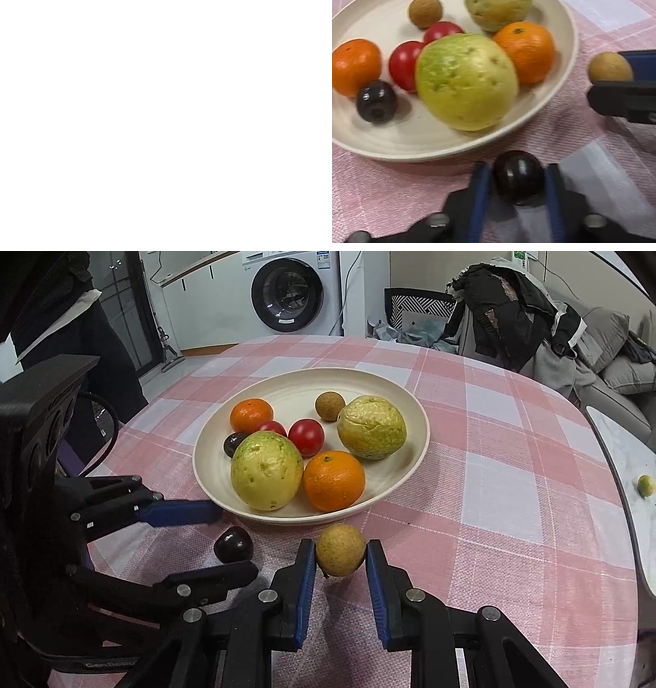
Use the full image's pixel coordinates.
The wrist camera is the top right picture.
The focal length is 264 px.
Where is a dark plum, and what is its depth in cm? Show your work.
Position in the image: (517, 181)
Edges: (513, 150), (524, 200)
Span in pixels = sqrt((524 - 513)^2 + (200 - 150)^2) = 51 px
Actual span ≈ 2.3 cm
Distance = focal length * actual span / span in pixels = 264 * 2.3 / 51 = 11.9 cm
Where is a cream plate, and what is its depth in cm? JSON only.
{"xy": [344, 129], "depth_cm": 13.0}
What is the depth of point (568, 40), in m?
0.165
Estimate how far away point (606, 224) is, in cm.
7.5
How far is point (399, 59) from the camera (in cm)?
13.9
